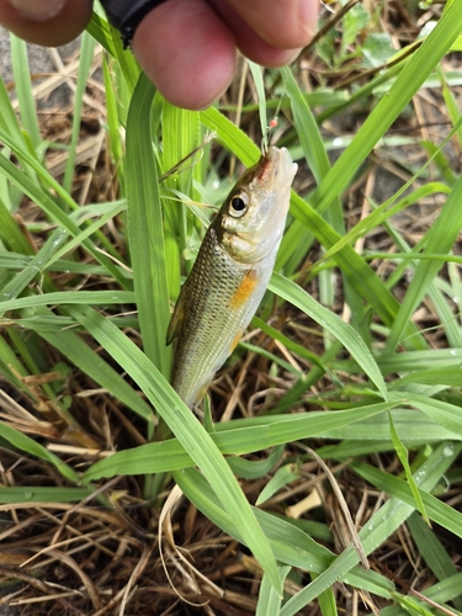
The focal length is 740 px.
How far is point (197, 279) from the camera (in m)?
0.187
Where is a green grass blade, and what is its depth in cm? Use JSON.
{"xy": [185, 431], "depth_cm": 18.7}
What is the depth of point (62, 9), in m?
0.170
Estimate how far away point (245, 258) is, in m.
0.183
